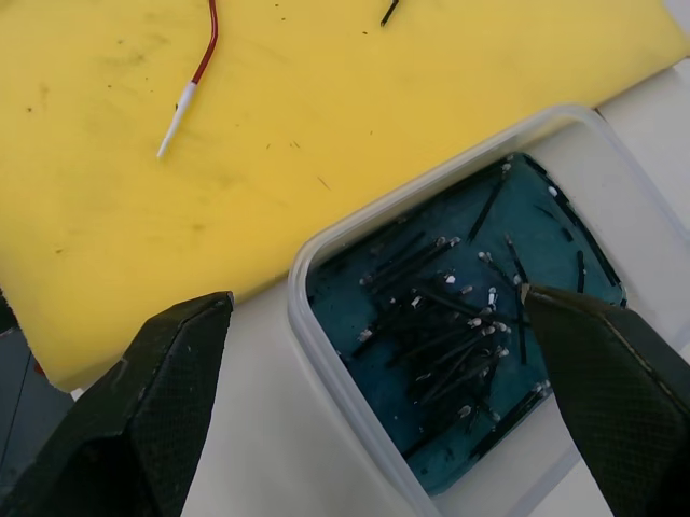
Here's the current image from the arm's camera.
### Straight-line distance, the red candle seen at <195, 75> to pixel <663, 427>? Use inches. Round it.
Approximately 9 inches.

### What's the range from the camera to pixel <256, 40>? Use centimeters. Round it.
Approximately 23 centimeters.

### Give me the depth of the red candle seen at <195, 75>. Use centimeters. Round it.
Approximately 21 centimeters.

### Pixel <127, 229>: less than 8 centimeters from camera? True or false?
False.

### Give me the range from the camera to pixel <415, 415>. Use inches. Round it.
Approximately 8 inches.

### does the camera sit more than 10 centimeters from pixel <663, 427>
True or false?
False.

